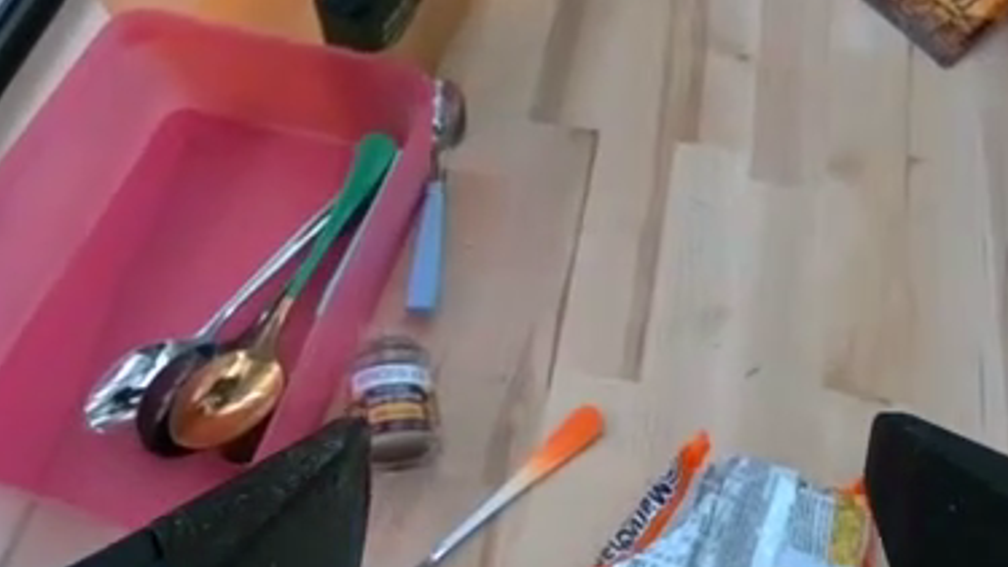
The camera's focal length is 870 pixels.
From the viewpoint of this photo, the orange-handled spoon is 16 in away.
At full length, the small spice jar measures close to 2 in.
